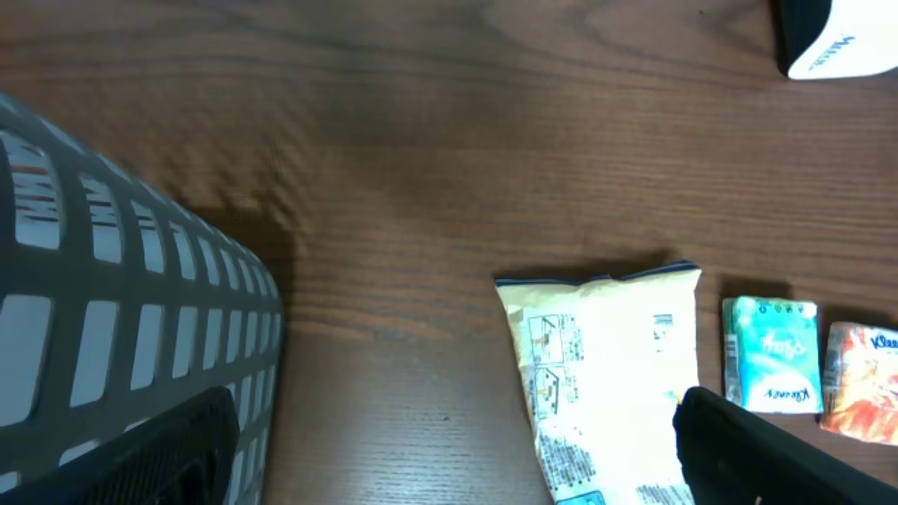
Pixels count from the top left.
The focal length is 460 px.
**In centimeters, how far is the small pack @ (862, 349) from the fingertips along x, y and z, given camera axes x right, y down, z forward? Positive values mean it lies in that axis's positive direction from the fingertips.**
(26.8, 2.9, 19.9)

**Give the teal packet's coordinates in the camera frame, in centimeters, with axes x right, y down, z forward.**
(20.7, 7.2, 29.1)

